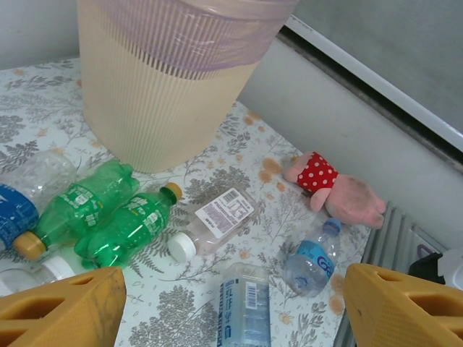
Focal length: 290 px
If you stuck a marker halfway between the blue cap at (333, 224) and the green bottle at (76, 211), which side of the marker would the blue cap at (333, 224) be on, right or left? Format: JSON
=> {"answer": "right"}
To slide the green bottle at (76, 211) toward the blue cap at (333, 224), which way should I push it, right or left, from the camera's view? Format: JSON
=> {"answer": "right"}
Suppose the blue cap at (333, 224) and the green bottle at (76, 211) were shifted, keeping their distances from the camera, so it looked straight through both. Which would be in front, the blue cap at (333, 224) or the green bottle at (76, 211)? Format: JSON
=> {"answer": "the green bottle"}
